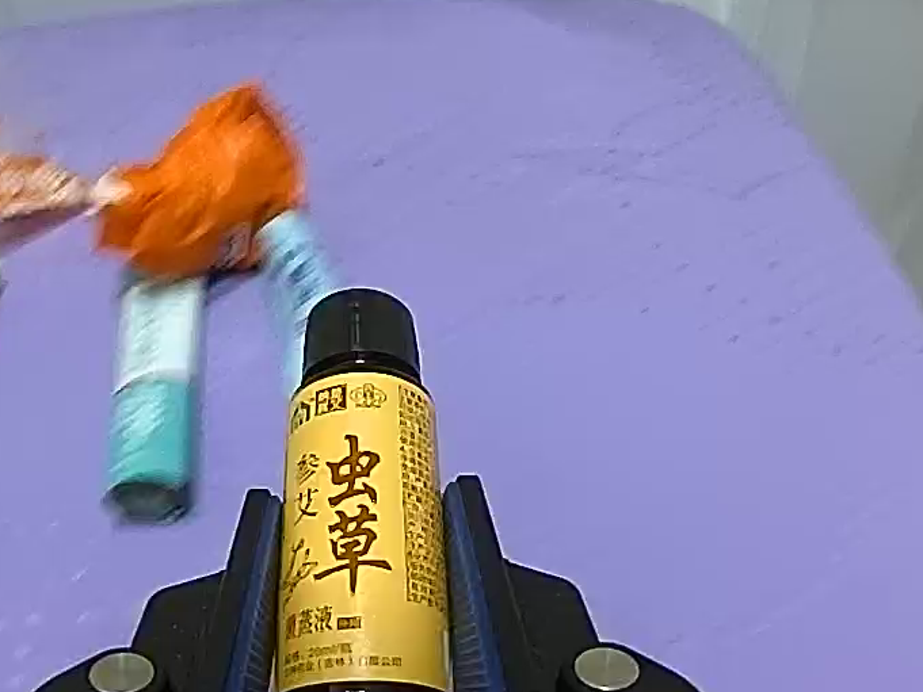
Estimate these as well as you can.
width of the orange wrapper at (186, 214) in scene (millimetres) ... 38
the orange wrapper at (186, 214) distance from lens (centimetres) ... 19.9
